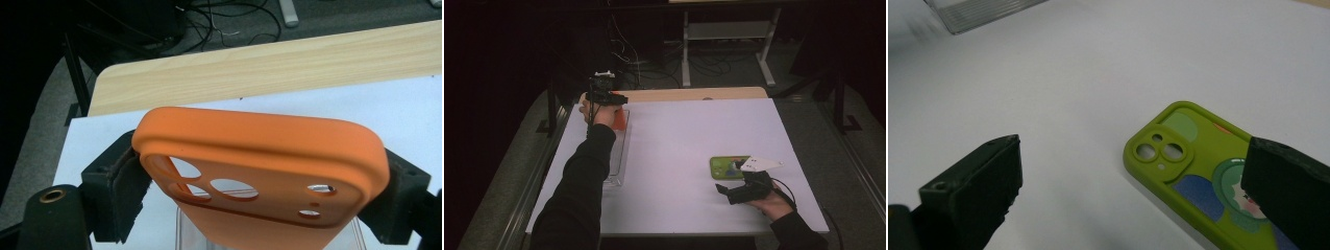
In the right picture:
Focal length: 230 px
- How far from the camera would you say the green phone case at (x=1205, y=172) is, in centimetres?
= 14.0
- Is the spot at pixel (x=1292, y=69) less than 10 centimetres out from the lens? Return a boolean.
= false
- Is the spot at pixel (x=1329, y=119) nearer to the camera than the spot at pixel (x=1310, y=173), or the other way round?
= spot at pixel (x=1310, y=173)
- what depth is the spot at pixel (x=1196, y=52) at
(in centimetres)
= 23.3
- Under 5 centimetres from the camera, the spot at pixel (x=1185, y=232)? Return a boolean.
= false
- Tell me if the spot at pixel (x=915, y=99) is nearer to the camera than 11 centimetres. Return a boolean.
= false
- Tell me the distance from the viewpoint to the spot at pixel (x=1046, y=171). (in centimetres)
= 15.7
